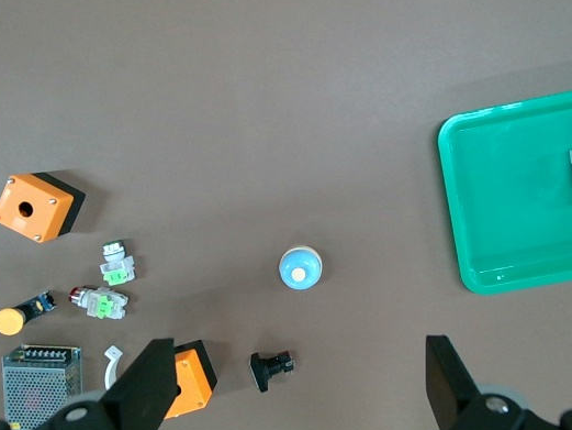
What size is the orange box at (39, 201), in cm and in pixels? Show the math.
Real size ≈ 9.4 cm
Edges: (24, 234), (52, 177)
Apparent size = √((52 − 24)² + (234 − 177)²) = 64 px
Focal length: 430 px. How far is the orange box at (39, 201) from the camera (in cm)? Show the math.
Depth = focal length × real size / apparent size = 430 × 9.4 / 64 = 63.2 cm
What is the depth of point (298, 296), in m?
0.66
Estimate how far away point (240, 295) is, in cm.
66.1
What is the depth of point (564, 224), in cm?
62.8
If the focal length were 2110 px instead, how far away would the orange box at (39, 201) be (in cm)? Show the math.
Depth = focal length × real size / apparent size = 2110 × 9.4 / 64 = 309.9 cm
